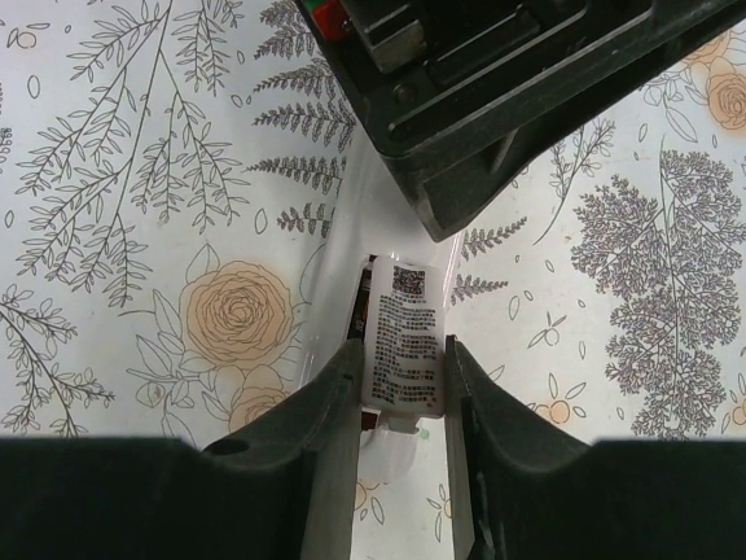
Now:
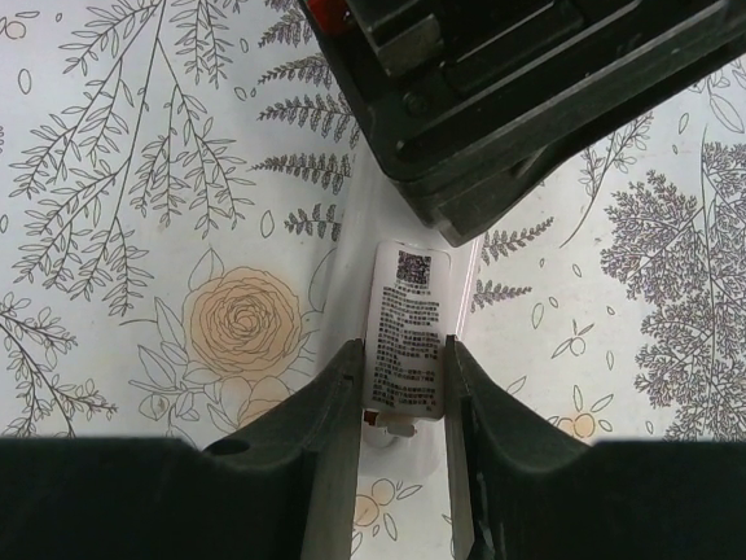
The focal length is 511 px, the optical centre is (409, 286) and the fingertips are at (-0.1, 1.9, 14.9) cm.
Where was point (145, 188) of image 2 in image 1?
[146, 187]
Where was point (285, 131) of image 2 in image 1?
[278, 136]
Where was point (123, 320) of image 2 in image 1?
[122, 311]
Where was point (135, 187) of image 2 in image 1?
[136, 185]
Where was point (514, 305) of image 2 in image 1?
[492, 298]
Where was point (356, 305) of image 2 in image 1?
[346, 300]
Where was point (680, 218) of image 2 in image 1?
[643, 218]
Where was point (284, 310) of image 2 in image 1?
[276, 302]
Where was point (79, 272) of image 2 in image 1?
[81, 265]
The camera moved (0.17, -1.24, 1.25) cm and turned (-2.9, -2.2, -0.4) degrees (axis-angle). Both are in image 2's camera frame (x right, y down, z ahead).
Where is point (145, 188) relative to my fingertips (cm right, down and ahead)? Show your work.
Match in image 1: (146, 187)
Lens distortion: small
Corrected for the turn = (146, 187) rotated by (2.9, 2.2, 0.4) degrees = (168, 160)
Parallax in y = 160 - 188 = -28 px
Pixels from centre = 160 - 286 = -126 px
Depth = (focal length · move down - pixels from centre · move ahead) / parallax = (511 · (-1.24) - (-126) · 1.25) / (-28) = (-633.64 - (-157.5)) / (-28) = -476.14 / (-28) = 17.0 cm
Right of the camera = (x - centre x) · depth / focal length = (145 - 409) · 17.0 / 511 = -8.8 cm
Down from the camera = (y - centre y) · depth / focal length = (188 - 286) · 17.0 / 511 = -3.3 cm
Offset = (right, down, depth) - fingertips = (-8.8, -3.3, 17.0) - (-0.1, 1.9, 14.9) = (-8.7, -5.2, 2.1) cm
Between the fingers? no
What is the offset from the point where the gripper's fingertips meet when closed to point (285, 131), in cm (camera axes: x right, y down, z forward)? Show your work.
Match in image 1: (278, 136)
Lens distortion: small
Corrected for the turn = (278, 136) rotated by (2.9, 2.2, 0.4) degrees = (298, 108)
Parallax in y = 108 - 131 = -23 px
Pixels from centre = 108 - 286 = -178 px
Depth = (focal length · move down - pixels from centre · move ahead) / parallax = (511 · (-1.24) - (-178) · 1.25) / (-23) = (-633.64 - (-222.5)) / (-23) = -411.14 / (-23) = 17.9 cm
Right of the camera = (x - centre x) · depth / focal length = (285 - 409) · 17.9 / 511 = -4.3 cm
Down from the camera = (y - centre y) · depth / focal length = (131 - 286) · 17.9 / 511 = -5.4 cm
Offset = (right, down, depth) - fingertips = (-4.3, -5.4, 17.9) - (-0.1, 1.9, 14.9) = (-4.2, -7.3, 3.0) cm
Between the fingers? no
